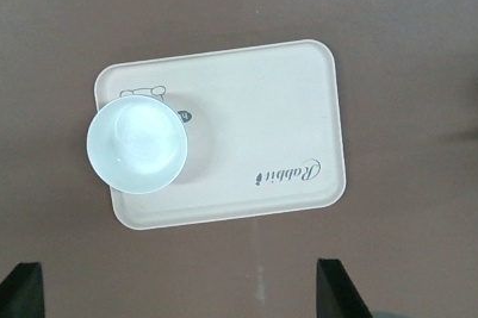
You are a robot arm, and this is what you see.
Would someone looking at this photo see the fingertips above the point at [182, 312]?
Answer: Yes.
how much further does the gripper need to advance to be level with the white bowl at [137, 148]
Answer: Approximately 0.417 m.
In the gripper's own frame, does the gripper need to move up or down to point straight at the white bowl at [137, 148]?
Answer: Down.
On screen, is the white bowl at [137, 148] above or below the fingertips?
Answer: Above.
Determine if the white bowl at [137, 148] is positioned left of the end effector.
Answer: Yes
